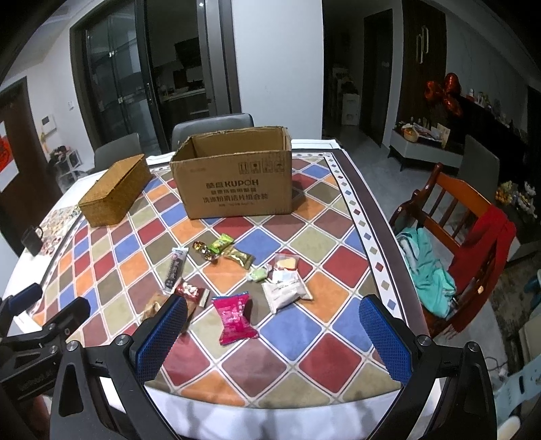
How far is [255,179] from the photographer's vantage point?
37.3 centimetres

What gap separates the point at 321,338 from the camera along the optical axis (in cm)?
25.9

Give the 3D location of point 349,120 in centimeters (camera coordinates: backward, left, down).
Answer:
(-302.8, -129.8, -192.9)

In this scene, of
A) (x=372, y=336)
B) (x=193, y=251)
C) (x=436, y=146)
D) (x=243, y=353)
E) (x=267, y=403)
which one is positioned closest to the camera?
(x=372, y=336)

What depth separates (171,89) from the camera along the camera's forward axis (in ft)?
9.235

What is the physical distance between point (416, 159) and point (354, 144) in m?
0.870

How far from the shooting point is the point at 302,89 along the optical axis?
1186mm

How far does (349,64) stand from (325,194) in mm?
3797

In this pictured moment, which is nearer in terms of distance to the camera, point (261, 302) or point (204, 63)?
point (261, 302)

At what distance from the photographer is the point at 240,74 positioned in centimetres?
109.8

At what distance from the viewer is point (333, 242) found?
381mm

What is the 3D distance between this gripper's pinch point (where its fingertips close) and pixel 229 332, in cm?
17.2

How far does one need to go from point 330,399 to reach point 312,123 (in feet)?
5.163

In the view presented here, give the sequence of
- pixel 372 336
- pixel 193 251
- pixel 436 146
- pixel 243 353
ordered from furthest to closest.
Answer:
pixel 436 146 → pixel 193 251 → pixel 243 353 → pixel 372 336

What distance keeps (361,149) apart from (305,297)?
2.643 metres

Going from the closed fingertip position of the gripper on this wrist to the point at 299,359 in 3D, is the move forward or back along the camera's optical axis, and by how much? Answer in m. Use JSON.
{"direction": "forward", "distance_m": 0.111}

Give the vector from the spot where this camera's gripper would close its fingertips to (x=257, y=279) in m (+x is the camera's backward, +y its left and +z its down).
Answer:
(-0.198, 0.026, 0.037)

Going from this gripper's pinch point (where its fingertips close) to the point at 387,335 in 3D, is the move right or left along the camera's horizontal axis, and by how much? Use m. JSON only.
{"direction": "right", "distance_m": 0.049}

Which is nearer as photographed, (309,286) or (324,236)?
(309,286)

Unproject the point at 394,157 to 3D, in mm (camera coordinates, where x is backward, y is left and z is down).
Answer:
(-2210, -1538, -962)

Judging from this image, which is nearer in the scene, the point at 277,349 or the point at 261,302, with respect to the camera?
the point at 277,349

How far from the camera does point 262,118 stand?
4.428 ft

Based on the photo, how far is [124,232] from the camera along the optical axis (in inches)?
17.20

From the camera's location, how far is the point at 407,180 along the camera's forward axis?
1854 millimetres

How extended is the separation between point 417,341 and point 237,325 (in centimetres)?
23.7

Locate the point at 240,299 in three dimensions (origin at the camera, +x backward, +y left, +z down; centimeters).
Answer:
(-28.4, 4.7, 9.3)

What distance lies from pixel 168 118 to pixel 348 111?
3081mm
